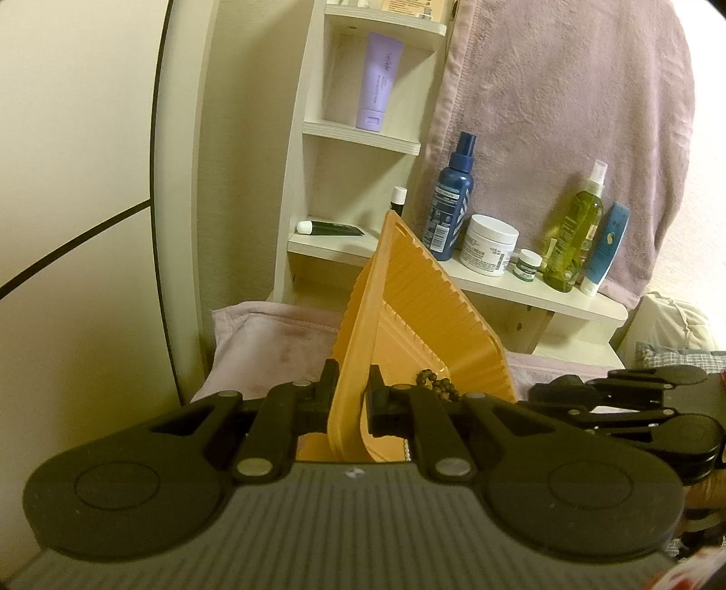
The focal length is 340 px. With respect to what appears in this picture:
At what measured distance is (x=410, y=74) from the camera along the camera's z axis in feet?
1.115

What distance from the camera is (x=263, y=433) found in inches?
2.79

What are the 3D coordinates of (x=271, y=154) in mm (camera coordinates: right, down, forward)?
(-111, -179, 417)

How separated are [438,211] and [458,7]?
25.9 cm

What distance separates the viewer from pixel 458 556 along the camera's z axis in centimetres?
3.7

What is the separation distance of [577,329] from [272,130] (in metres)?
0.565

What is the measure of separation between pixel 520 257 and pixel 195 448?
41.8 cm

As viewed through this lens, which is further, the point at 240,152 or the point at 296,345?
the point at 240,152

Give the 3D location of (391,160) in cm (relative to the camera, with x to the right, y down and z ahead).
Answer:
(4.7, -15.8, 39.8)

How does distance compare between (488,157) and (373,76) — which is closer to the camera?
(373,76)

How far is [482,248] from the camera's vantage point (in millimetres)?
368

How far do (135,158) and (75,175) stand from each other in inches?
4.11

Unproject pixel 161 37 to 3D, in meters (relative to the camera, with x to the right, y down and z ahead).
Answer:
(-0.242, -0.314, 0.281)

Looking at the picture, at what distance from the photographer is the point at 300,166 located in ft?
1.113

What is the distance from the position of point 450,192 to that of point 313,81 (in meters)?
0.188

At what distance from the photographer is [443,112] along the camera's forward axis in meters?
0.346

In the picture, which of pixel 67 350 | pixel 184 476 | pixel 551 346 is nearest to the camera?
pixel 184 476

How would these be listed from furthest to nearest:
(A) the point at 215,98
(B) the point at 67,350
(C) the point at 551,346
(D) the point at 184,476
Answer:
(C) the point at 551,346
(A) the point at 215,98
(B) the point at 67,350
(D) the point at 184,476

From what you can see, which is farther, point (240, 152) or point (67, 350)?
point (240, 152)

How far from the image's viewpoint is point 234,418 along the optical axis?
8.1cm

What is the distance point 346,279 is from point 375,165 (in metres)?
0.161

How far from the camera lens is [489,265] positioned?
1.225 ft

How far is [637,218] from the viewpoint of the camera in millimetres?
359
